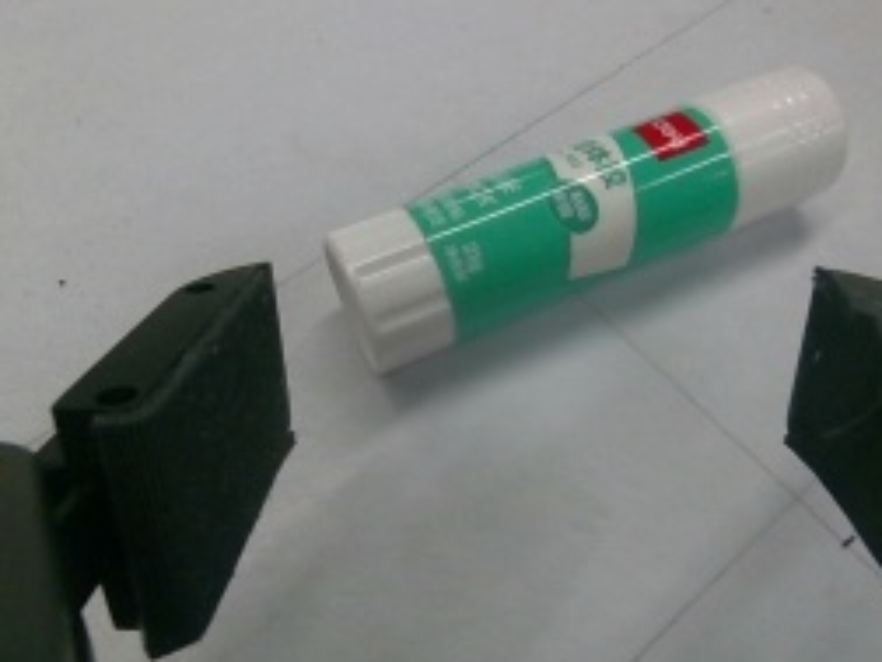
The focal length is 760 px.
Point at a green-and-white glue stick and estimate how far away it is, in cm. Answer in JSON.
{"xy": [491, 246], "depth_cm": 12.5}
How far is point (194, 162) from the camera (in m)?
0.159
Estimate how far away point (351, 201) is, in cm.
15.6
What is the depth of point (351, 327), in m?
0.143
